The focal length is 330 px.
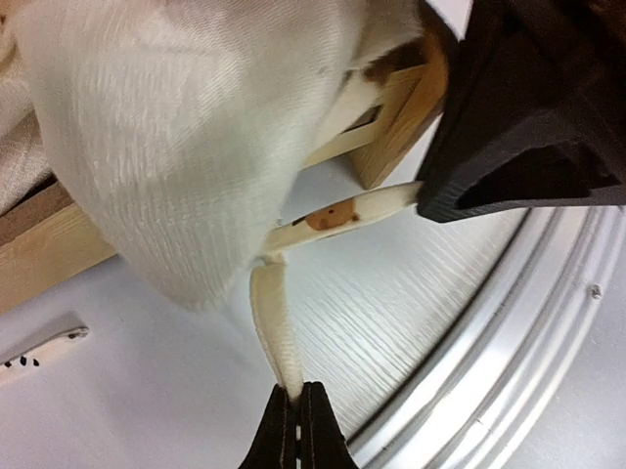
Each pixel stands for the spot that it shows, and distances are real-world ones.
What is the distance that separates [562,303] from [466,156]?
17.3 cm

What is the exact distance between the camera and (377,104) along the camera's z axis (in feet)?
0.397

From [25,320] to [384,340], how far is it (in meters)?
0.219

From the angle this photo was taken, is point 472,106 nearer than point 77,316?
Yes

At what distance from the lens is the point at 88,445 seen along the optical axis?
5.52 inches

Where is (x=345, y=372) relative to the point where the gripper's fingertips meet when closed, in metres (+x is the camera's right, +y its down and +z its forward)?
(0.023, 0.023, 0.072)

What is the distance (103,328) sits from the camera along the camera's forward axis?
158 millimetres

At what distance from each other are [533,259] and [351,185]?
5.09 inches

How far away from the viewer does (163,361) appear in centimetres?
15.8

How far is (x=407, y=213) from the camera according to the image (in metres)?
0.188

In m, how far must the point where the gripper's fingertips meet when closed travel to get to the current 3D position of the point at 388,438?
0.094

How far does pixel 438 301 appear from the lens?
6.98 inches

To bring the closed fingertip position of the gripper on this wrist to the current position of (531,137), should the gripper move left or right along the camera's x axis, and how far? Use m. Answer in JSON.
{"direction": "right", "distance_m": 0.049}

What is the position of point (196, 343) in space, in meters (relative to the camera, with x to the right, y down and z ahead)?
(-0.056, 0.060, 0.162)

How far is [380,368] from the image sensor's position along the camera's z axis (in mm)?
166

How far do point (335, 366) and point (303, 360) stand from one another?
0.017 m

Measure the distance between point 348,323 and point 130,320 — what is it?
11.9 centimetres

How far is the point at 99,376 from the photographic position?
0.497 feet

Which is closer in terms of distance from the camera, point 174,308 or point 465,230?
point 174,308

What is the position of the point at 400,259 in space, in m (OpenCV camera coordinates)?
(0.054, 0.017, 0.181)

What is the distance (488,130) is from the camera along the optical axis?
0.227ft

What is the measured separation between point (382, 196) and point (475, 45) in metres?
0.059

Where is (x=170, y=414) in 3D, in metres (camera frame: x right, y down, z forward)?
(-0.072, 0.100, 0.151)

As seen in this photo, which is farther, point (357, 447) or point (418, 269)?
point (418, 269)

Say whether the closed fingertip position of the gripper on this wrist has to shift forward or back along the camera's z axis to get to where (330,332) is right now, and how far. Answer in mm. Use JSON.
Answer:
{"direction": "forward", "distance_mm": 76}
